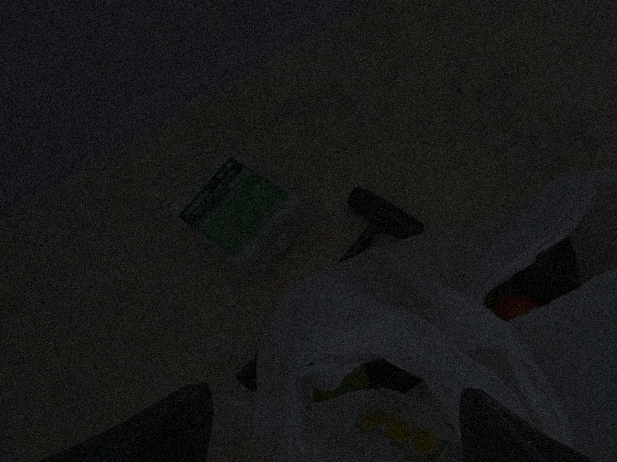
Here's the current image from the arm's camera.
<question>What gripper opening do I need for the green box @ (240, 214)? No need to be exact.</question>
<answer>About 0.11 m</answer>
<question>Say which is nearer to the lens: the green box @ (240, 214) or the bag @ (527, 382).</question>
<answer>The bag</answer>
